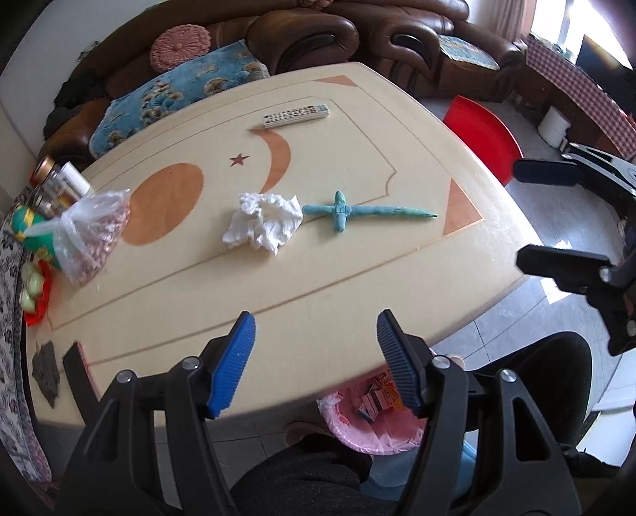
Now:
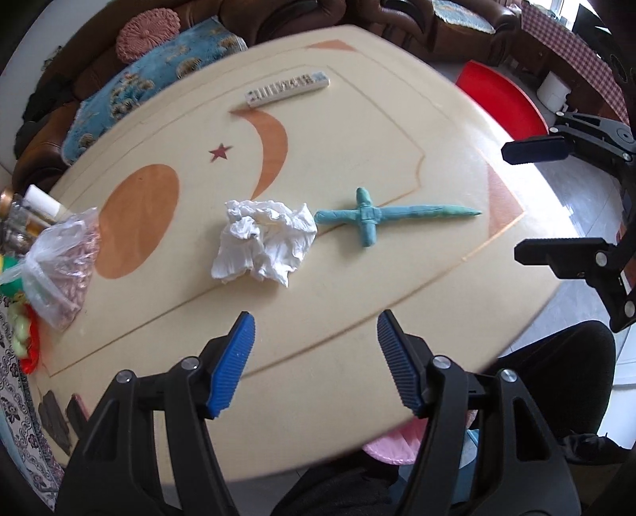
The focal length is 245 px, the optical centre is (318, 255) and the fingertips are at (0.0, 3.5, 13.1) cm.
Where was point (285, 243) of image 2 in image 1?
[278, 223]
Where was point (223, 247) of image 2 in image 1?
[233, 224]
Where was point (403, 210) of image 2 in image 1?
[369, 209]
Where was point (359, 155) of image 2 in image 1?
[342, 169]
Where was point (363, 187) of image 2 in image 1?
[340, 191]
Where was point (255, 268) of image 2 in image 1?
[254, 238]
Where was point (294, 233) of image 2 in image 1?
[285, 215]
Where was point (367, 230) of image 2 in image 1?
[339, 220]
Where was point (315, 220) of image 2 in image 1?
[301, 209]
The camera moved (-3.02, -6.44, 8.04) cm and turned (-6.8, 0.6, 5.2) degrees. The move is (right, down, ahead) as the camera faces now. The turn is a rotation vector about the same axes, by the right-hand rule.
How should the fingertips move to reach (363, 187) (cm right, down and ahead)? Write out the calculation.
Match in image 1: (340, 191)
Lens distortion: small
Corrected for the turn = (340, 191) rotated by (6.8, -0.6, -5.2) degrees = (331, 157)
Disparity in x = 331 - 363 = -32 px
Pixels from centre = 331 - 318 = 13 px
Depth = (focal length * move right - pixels from centre * move ahead) / disparity = (245 * (-3.02) - 13 * 8.04) / (-32) = (-739.9 - 104.52) / (-32) = -844.42 / (-32) = 26.4 cm
Right of the camera ≈ 5.0 cm
Down from the camera ≈ -7.6 cm
From the fingertips = (right, down, depth) - fingertips = (5.0, -7.6, 26.4) - (0.0, 3.5, 13.1) = (5.0, -11.1, 13.3) cm
Between the fingers? no
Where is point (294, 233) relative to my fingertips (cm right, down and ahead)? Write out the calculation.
Match in image 1: (285, 215)
Lens distortion: small
Corrected for the turn = (285, 215) rotated by (6.8, -0.6, -5.2) degrees = (277, 188)
Disparity in y = 188 - 233 = -45 px
Pixels from centre = 188 - 255 = -67 px
Depth = (focal length * move down - pixels from centre * move ahead) / disparity = (245 * (-6.44) - (-67) * 8.04) / (-45) = (-1577.8 - (-538.68)) / (-45) = -1039.12 / (-45) = 23.1 cm
Right of the camera = (x - centre x) * depth / focal length = (294 - 318) * 23.1 / 245 = -2.3 cm
Down from the camera = (y - centre y) * depth / focal length = (233 - 255) * 23.1 / 245 = -2.1 cm
From the fingertips = (right, down, depth) - fingertips = (-2.3, -2.1, 23.1) - (0.0, 3.5, 13.1) = (-2.3, -5.6, 10.0) cm
Between the fingers? no
